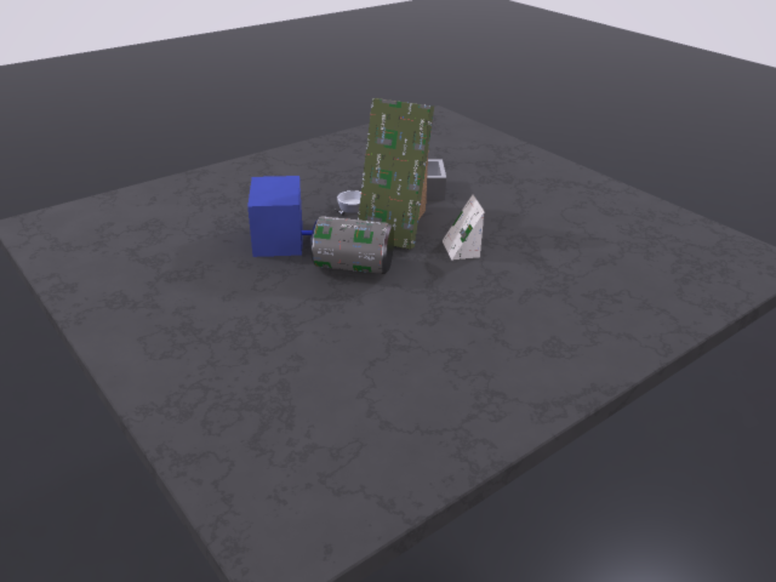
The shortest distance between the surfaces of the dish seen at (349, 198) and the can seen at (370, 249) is 5.0 inches.
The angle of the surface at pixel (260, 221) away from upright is 0°.
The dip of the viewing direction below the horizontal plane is 33°.
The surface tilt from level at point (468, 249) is 89°.
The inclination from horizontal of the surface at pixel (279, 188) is 0°.
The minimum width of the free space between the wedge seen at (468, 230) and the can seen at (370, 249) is 3.6 inches.
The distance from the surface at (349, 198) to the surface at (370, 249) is 10.3 inches.
